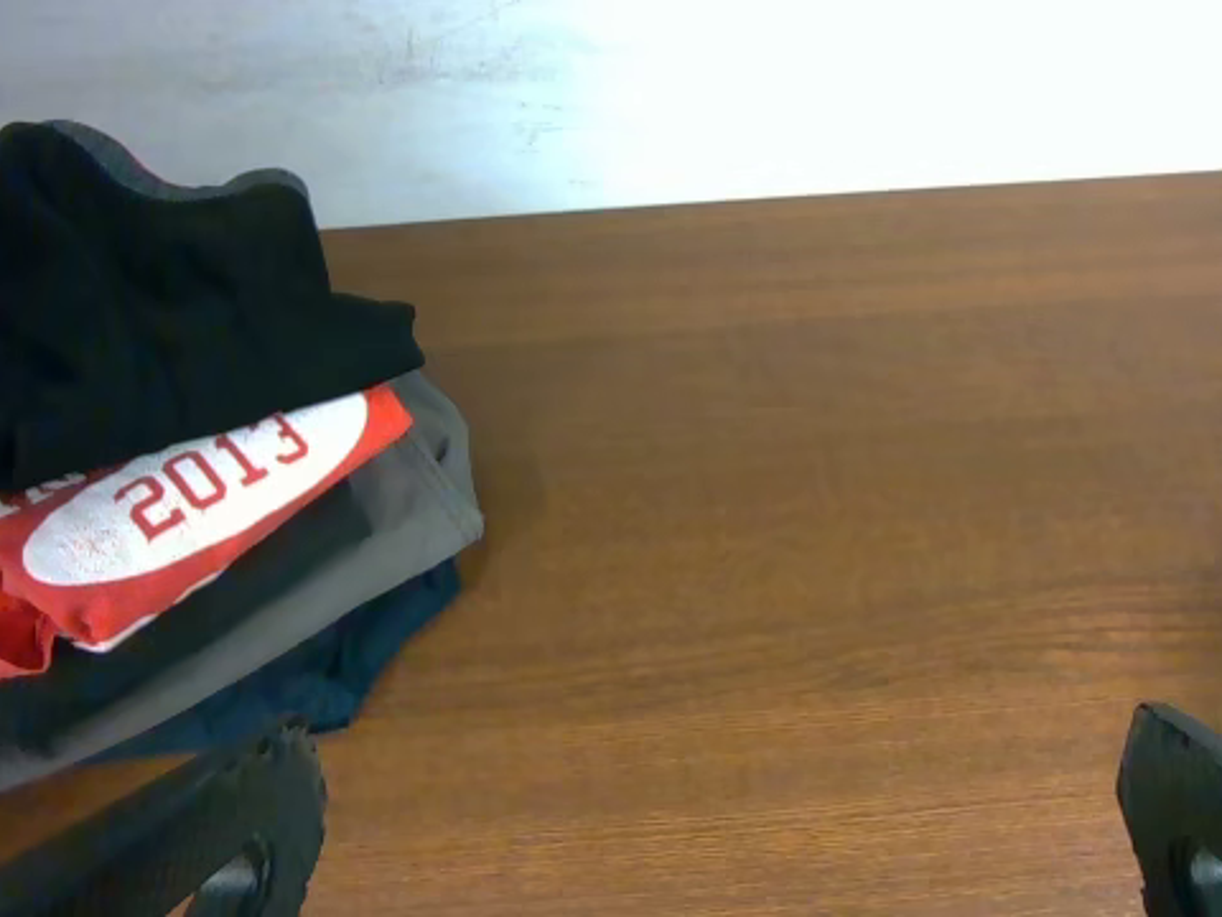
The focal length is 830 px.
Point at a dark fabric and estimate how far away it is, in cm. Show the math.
Location: (314, 683)
Opposite edges: (277, 660), (317, 731)
Apparent size = √((317 − 277)² + (731 − 660)²) = 81 px
Physical size ≈ 3.9 cm
Distance from the camera = focal length × physical size / apparent size = 830 × 3.9 / 81 = 40.0 cm
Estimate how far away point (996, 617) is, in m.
0.445
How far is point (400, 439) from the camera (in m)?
0.442
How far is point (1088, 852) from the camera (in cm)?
37.3
